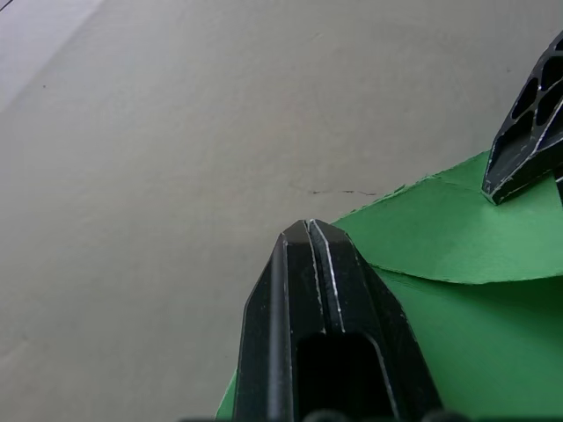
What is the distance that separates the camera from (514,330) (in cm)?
8.5

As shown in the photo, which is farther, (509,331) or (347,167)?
(347,167)

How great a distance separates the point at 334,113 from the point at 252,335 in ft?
0.308

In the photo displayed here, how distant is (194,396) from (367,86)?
12.1cm

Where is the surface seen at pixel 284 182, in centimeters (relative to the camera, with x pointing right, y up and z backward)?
(0.1, 0.9, -11.7)

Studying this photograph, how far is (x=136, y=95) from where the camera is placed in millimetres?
142

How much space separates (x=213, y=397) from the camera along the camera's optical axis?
8.5 cm

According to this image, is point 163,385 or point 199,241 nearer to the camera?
point 163,385

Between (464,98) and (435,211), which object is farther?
(464,98)

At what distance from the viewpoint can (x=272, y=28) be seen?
160mm

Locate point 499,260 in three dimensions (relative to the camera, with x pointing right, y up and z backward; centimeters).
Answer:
(5.7, -1.3, -9.0)

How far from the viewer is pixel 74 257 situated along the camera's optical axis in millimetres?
107

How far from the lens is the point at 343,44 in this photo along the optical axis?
0.495ft

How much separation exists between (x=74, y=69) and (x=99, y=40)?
0.071ft

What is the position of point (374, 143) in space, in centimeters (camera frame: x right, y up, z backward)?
(3.2, 2.3, -12.2)

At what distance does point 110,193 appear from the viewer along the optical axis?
11.8cm

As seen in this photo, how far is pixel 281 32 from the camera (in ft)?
0.518

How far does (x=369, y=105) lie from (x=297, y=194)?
0.156 feet

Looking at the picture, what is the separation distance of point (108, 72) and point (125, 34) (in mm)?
27

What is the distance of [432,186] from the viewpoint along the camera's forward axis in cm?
10.8

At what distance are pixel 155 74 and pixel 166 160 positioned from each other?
4.9cm
